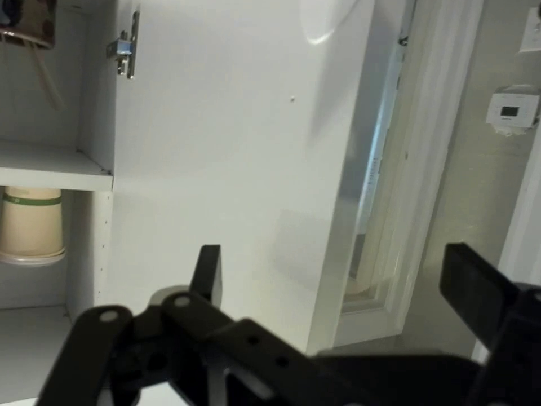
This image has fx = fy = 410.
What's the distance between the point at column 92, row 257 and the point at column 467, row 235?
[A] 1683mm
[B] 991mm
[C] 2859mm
B
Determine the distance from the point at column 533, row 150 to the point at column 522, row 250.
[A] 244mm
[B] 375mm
A
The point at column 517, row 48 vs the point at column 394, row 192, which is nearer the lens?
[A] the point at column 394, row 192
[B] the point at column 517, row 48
B
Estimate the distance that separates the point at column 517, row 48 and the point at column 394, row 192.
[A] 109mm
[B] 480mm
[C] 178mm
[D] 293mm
B
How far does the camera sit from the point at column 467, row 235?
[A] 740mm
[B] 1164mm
B
